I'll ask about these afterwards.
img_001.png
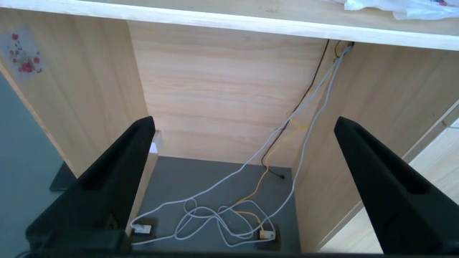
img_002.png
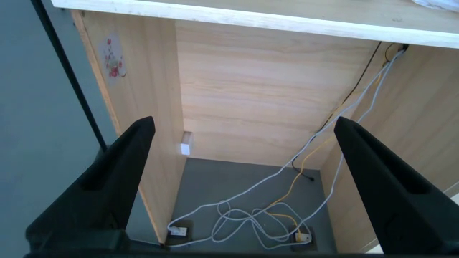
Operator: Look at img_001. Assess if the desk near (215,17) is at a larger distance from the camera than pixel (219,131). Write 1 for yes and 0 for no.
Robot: 0
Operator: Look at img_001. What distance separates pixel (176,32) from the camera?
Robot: Approximately 83.8 cm.
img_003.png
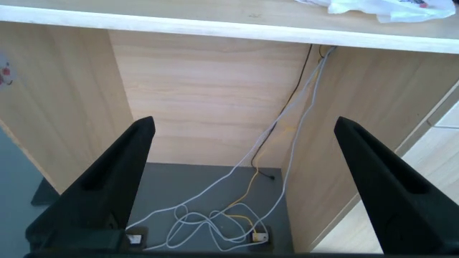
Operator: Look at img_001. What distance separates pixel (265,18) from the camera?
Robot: Approximately 28.7 cm.
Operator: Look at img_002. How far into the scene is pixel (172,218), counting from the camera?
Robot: Approximately 110.6 cm.
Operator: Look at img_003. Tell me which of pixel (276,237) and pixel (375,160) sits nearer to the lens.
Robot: Pixel (375,160).
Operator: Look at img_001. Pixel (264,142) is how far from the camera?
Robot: Approximately 120.4 cm.
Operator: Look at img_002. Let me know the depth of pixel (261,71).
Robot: Approximately 91.9 cm.
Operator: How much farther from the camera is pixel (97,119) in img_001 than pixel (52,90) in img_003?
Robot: 14.6 cm.
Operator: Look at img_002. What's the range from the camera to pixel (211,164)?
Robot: Approximately 129.9 cm.
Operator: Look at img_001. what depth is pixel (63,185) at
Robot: Approximately 122.0 cm.
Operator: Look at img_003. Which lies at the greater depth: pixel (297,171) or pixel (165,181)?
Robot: Pixel (165,181).
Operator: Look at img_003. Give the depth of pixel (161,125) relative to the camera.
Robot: Approximately 111.1 cm.
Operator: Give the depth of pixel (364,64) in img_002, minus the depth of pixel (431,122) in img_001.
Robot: 41.8 cm.
